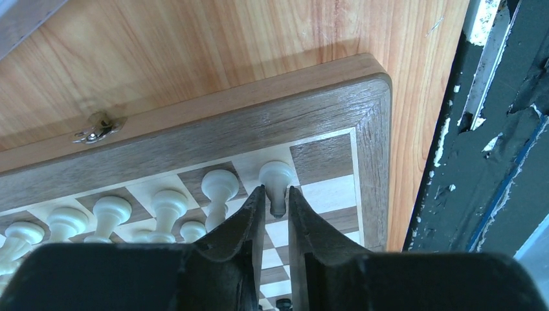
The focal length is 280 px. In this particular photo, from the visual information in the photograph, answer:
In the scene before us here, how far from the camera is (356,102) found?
0.418ft

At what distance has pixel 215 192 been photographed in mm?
148

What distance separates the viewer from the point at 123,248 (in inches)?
1.34

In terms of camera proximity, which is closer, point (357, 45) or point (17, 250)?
point (357, 45)

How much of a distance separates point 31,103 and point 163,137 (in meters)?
0.074

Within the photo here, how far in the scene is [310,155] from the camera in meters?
0.147

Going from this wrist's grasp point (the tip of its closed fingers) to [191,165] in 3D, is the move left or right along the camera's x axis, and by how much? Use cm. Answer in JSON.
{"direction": "left", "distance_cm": 4.4}

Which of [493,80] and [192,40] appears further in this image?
[493,80]

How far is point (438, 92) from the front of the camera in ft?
0.514

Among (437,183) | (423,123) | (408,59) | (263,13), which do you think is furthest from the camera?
(437,183)

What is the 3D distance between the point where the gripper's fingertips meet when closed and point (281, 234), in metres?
0.056

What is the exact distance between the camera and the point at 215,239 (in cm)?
7.8

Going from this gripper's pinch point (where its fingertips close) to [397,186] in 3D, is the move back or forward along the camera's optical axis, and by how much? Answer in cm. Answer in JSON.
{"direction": "forward", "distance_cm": 6.0}

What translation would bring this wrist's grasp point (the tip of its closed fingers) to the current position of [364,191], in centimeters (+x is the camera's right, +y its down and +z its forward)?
(5.3, 0.3, 2.0)

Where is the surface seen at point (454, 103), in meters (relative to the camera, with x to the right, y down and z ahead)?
(0.103, -0.032, 0.164)

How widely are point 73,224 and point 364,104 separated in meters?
0.173

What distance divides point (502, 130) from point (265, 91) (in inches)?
6.30

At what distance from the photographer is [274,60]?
13.7 centimetres

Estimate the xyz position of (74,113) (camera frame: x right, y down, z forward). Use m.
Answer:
(-0.108, -0.024, 0.146)

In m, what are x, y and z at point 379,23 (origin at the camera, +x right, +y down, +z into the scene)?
(0.046, -0.062, 0.129)

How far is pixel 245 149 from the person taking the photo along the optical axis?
0.461 ft

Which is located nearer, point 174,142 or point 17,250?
point 174,142

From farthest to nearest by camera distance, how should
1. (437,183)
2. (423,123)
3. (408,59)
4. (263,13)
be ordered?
(437,183) → (423,123) → (408,59) → (263,13)

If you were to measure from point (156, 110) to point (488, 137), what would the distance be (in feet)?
0.678

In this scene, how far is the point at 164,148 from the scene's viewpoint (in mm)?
136

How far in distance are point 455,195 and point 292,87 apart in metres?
0.177

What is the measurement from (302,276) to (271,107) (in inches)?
3.11
